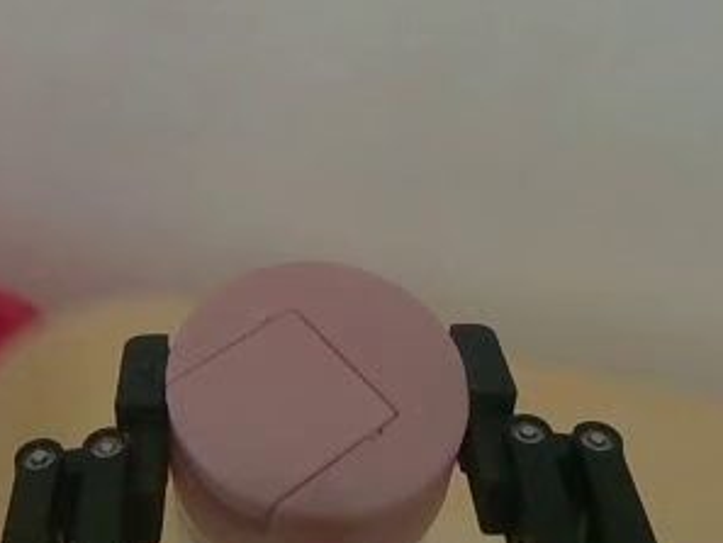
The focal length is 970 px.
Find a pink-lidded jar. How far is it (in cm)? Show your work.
Position in the image: (307, 439)
Edges: (169, 418), (469, 408)
Size in the image = sqrt((469 - 169)**2 + (418 - 408)**2) = 300 px
Real size ~ 4.6 cm
Depth = focal length * real size / size in the image = 970 * 4.6 / 300 = 14.9 cm
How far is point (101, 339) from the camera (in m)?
0.344
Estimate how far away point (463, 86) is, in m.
0.347
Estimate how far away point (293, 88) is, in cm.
36.7
